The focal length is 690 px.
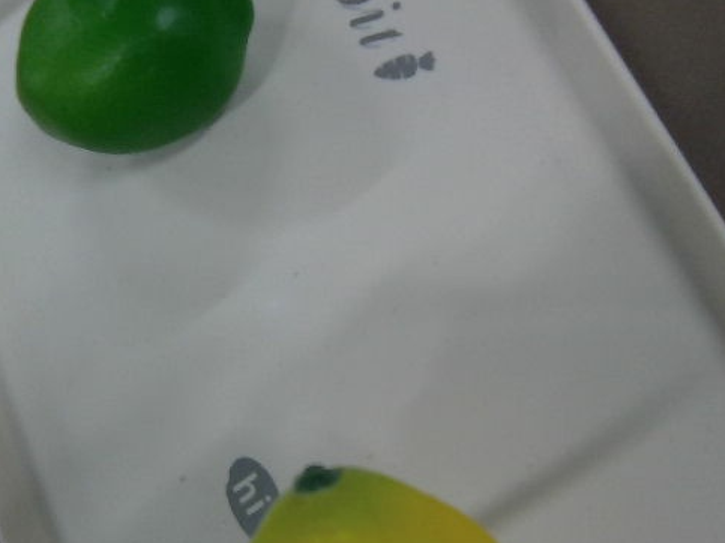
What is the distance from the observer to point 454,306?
0.617ft

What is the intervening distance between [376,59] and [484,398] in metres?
0.100

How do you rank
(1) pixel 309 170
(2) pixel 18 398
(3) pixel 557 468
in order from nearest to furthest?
(3) pixel 557 468 < (1) pixel 309 170 < (2) pixel 18 398

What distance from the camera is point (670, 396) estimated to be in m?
0.171

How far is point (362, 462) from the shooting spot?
19.1 cm

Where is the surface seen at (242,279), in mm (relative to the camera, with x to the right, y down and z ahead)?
(-36, 2, 207)

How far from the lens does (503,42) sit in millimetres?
192

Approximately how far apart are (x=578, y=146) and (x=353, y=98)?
64mm

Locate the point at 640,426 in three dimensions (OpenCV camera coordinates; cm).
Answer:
(6.8, 3.8, 17.2)

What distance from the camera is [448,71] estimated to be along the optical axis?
195mm

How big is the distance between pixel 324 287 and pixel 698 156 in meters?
0.102

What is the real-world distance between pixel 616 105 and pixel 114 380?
16.5cm

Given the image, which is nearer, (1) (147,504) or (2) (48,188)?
(1) (147,504)

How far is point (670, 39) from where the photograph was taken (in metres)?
0.181

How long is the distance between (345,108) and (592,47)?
0.222 ft

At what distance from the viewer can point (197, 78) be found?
18.2 centimetres

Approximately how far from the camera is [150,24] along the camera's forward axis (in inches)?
6.76

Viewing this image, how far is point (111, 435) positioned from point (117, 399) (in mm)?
12

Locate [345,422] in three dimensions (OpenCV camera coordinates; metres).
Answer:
(-0.005, 0.042, 0.194)

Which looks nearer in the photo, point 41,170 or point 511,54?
point 511,54

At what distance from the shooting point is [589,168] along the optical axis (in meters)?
0.182

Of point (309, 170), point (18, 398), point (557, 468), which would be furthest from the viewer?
point (18, 398)

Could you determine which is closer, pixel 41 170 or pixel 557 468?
pixel 557 468
